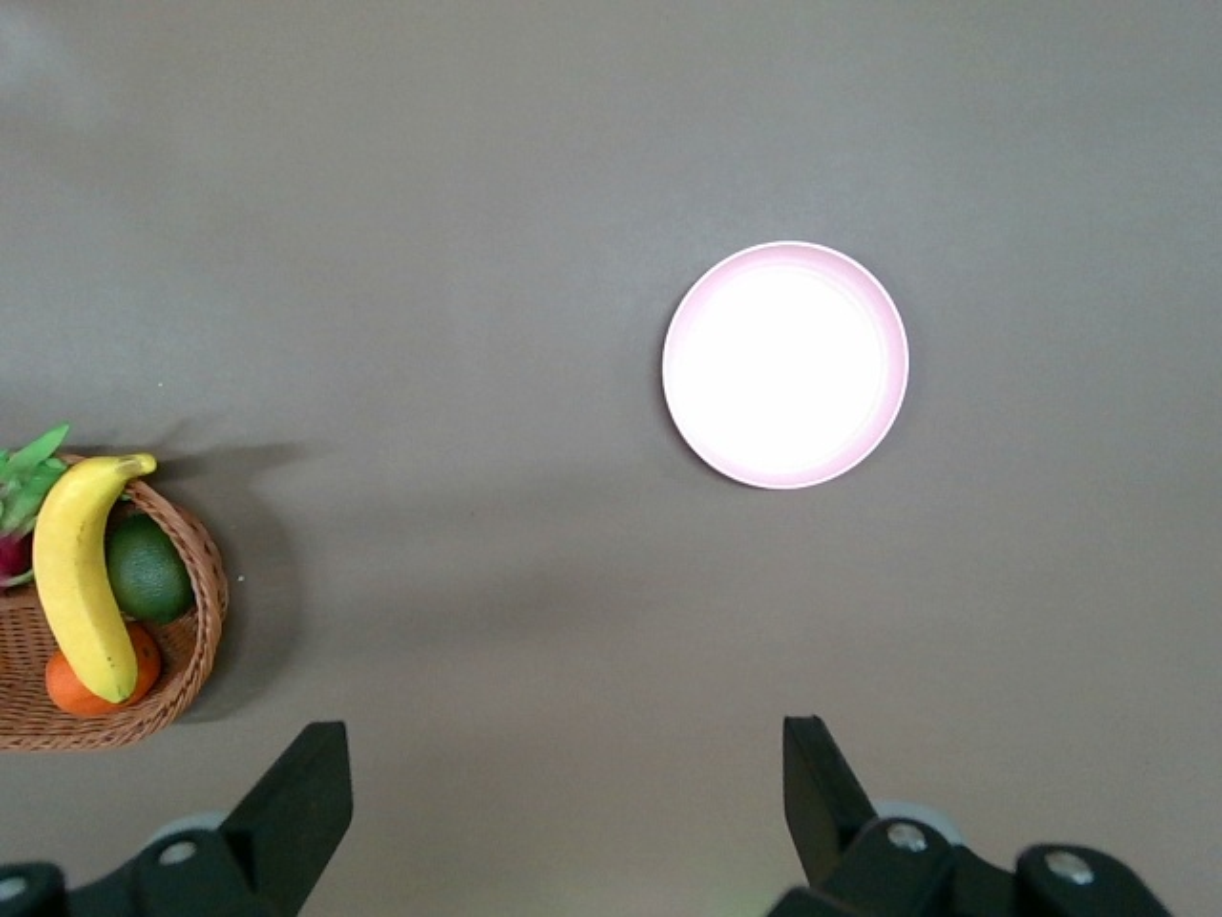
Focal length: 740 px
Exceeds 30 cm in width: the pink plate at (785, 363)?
No
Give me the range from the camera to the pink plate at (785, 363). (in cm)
60.0
